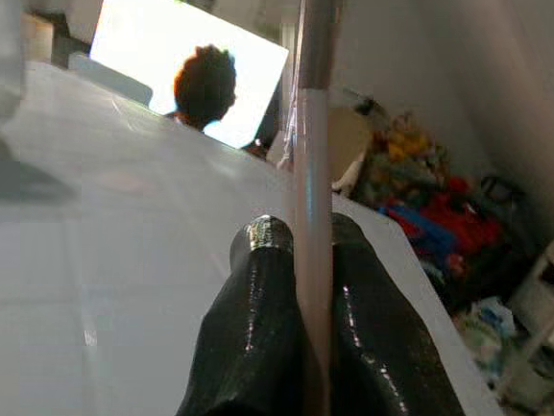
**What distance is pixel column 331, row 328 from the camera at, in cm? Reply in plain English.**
The camera is 6.3 cm from pixel column 331, row 328.

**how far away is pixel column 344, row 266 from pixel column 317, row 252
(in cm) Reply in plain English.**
That's roughly 0.6 cm.

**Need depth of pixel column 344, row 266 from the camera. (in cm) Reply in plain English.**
6.8 cm.

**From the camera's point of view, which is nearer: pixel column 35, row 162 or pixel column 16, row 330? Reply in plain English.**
Looks like pixel column 16, row 330.

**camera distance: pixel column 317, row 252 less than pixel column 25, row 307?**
Yep

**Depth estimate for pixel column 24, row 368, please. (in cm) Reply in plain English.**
I'd say 15.9 cm.

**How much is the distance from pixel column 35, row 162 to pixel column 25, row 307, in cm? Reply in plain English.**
About 18.7 cm.

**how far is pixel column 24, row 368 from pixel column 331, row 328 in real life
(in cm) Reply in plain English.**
~15.6 cm

